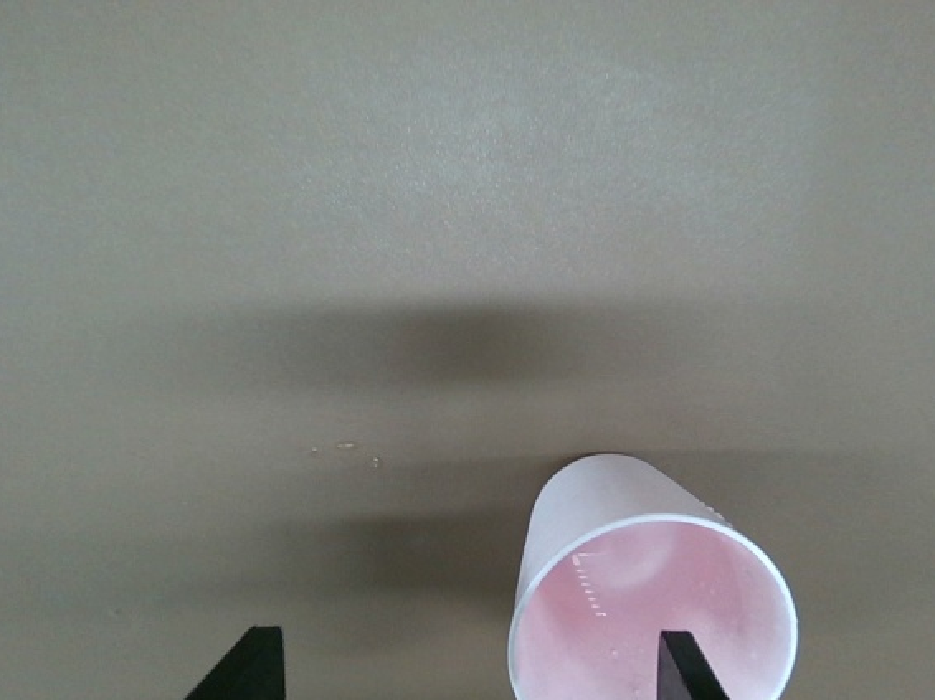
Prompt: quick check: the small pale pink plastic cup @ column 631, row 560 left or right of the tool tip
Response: Going by the photo, right.

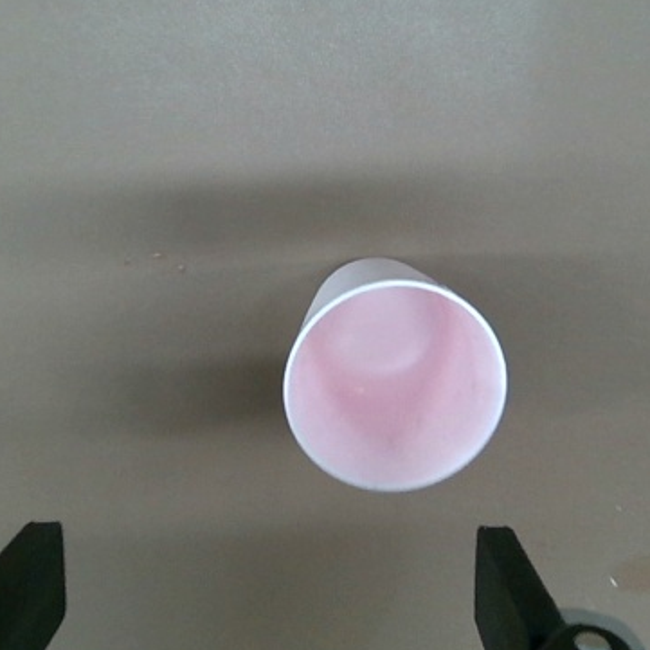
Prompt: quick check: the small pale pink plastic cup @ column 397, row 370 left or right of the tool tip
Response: Going by the photo, right.

